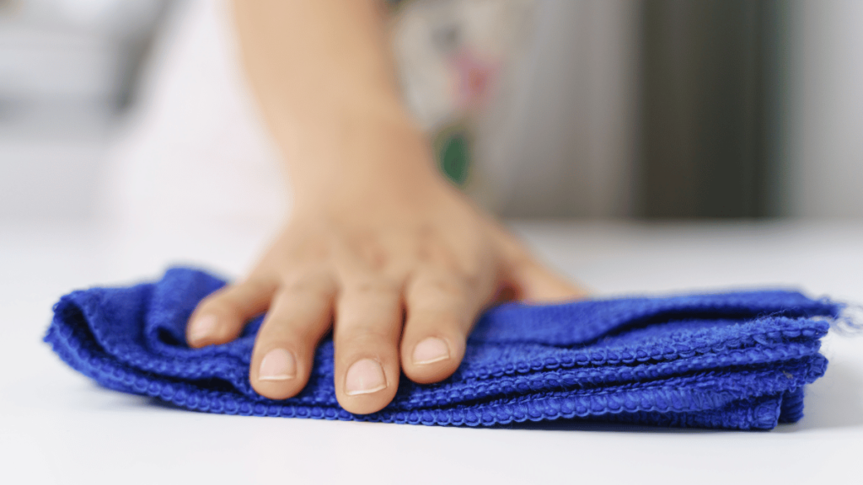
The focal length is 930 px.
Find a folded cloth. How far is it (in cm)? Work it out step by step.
Position in the image: (498, 358)
Edges: (45, 340), (824, 365)
Span in pixels = √((824 − 45)² + (365 − 340)²) = 779 px
True span ≈ 22.0 cm
Distance from the camera = focal length × true span ÷ span in pixels = 930 × 22.0 ÷ 779 = 26.3 cm
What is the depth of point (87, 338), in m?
0.272
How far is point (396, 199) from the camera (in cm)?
37.0
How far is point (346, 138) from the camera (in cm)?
39.3
